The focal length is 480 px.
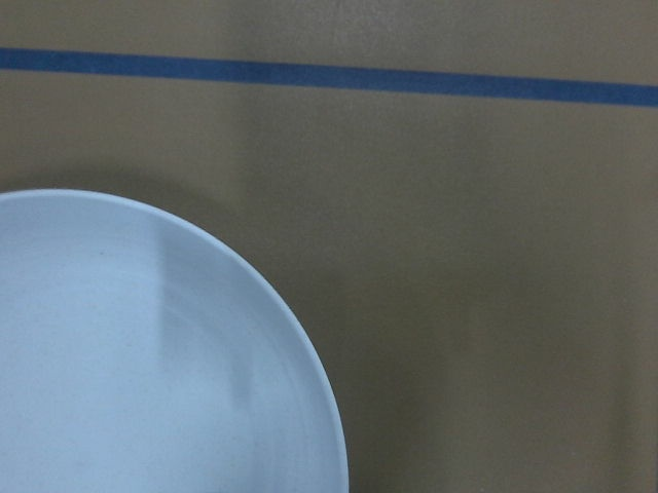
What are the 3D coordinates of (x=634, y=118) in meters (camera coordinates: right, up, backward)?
(0.139, 0.058, -0.216)

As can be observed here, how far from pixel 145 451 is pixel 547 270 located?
194 mm

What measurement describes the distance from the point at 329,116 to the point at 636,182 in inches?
5.62

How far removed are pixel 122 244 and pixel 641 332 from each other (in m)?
0.230

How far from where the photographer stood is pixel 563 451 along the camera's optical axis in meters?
0.210

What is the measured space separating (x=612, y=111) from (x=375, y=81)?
4.29 inches

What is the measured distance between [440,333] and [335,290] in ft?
0.166

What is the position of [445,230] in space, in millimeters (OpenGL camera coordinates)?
(52, 6, -214)

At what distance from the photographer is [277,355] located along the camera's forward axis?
0.197 metres

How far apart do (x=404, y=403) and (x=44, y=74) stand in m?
0.221

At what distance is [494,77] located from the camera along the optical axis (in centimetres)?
21.7

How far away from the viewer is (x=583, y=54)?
0.714 feet

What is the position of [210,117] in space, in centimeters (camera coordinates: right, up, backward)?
(-5.5, 5.8, -21.6)

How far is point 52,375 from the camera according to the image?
20.8cm

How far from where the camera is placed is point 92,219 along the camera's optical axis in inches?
7.61

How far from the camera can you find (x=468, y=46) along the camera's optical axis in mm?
218

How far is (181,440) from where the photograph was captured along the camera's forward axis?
0.206 meters

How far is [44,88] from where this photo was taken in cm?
21.7
